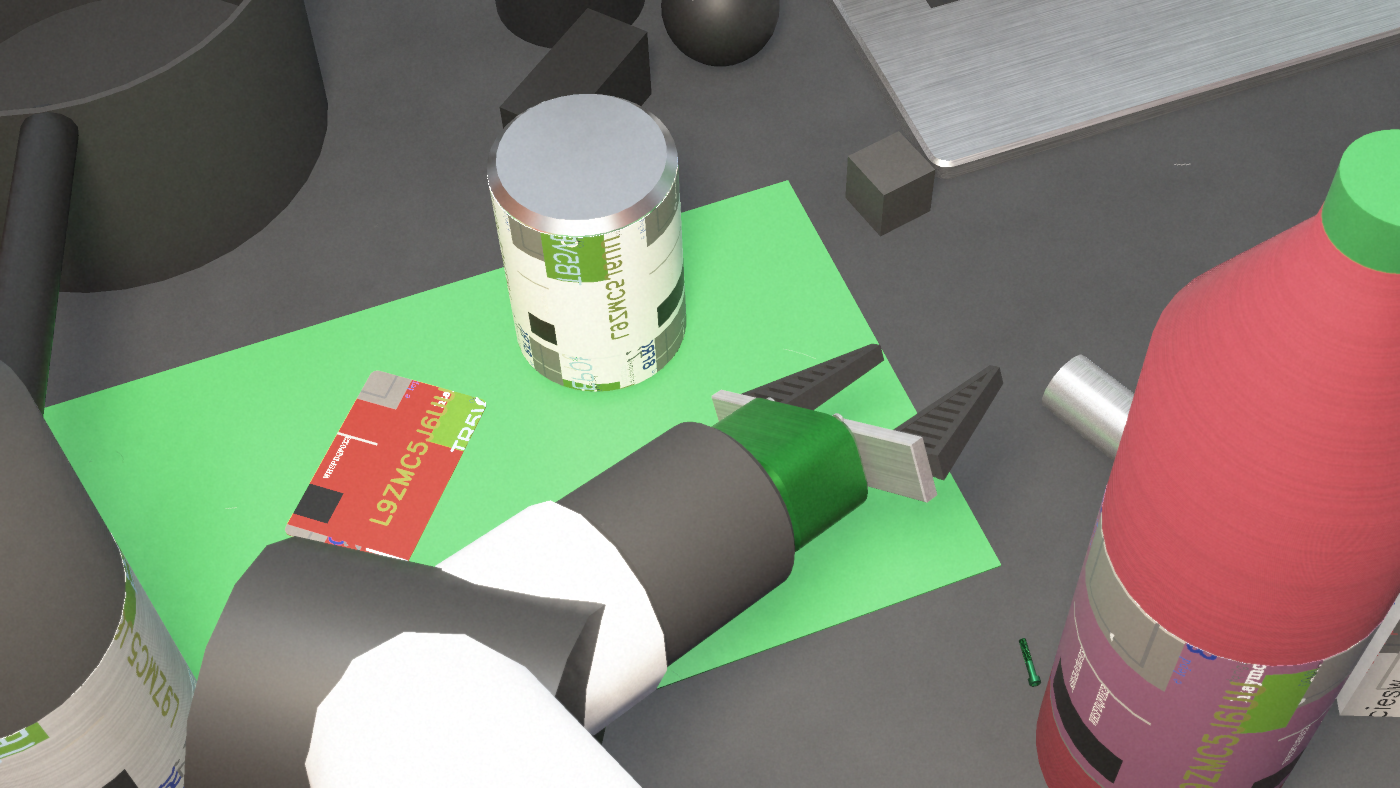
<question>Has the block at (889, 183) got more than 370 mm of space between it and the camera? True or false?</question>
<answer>True.</answer>
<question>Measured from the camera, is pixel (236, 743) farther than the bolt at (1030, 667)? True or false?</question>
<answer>False.</answer>
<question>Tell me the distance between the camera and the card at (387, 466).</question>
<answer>~734 mm.</answer>
